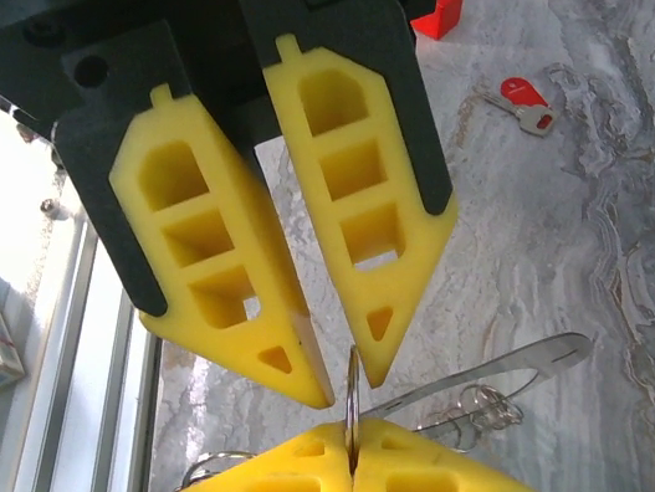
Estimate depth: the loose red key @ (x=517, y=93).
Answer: The camera is 34.2 cm from the loose red key @ (x=517, y=93).
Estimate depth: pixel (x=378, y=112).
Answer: The camera is 8.5 cm from pixel (x=378, y=112).
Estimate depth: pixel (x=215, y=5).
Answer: The camera is 9.3 cm from pixel (x=215, y=5).
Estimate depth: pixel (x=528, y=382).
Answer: The camera is 24.7 cm from pixel (x=528, y=382).
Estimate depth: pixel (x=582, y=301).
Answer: The camera is 26.6 cm from pixel (x=582, y=301).
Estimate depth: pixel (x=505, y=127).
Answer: The camera is 33.1 cm from pixel (x=505, y=127).
